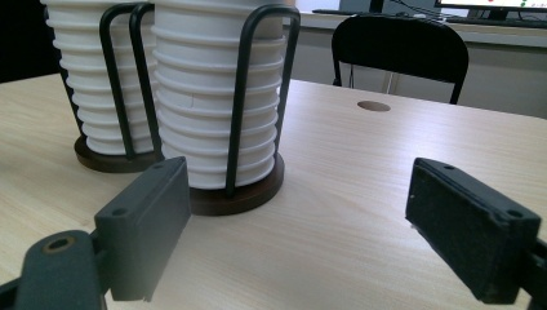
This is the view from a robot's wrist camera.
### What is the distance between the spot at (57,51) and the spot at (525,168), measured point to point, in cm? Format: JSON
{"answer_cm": 43.6}

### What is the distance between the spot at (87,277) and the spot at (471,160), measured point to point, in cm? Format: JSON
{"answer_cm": 33.8}

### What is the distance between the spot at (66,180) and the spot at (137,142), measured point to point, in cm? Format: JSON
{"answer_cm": 6.1}

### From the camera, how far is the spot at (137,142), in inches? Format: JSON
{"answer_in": 9.3}

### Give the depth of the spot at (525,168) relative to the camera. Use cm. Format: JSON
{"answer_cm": 28.0}

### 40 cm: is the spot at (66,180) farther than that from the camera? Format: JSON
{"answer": false}

